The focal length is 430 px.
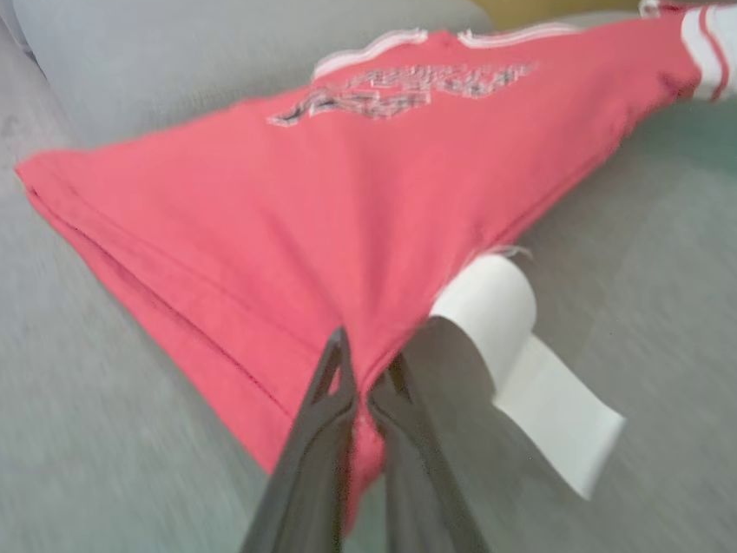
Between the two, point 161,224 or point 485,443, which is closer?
point 485,443

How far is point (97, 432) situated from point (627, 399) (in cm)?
17.6

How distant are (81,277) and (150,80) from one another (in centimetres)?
35.0

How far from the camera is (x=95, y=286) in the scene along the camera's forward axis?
0.579 ft

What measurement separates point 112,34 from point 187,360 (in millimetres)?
568

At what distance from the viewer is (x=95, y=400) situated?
5.43 inches

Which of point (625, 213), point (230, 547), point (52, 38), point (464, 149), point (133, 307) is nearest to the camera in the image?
point (230, 547)

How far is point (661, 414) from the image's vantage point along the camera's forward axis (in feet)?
0.452

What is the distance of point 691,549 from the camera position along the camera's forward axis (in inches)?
4.40

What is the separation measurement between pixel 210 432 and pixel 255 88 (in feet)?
1.365

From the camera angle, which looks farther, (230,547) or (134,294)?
(134,294)

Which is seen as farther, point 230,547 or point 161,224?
point 161,224

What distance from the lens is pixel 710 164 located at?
0.242m

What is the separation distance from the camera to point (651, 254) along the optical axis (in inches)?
7.39

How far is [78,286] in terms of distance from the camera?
17.7 cm

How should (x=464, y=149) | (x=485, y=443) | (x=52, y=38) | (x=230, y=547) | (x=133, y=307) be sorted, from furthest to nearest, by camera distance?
(x=52, y=38)
(x=464, y=149)
(x=133, y=307)
(x=485, y=443)
(x=230, y=547)

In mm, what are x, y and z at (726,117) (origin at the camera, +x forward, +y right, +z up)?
(285, 240, 107)

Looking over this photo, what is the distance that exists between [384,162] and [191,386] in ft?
0.377

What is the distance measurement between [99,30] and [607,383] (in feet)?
2.247

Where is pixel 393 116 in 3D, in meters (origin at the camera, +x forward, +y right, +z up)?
(0.219, 0.013, 0.080)

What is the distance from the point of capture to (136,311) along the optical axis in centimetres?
15.9

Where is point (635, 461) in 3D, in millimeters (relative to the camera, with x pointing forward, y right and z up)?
(127, 83, -57)

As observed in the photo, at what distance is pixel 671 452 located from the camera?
0.424 feet
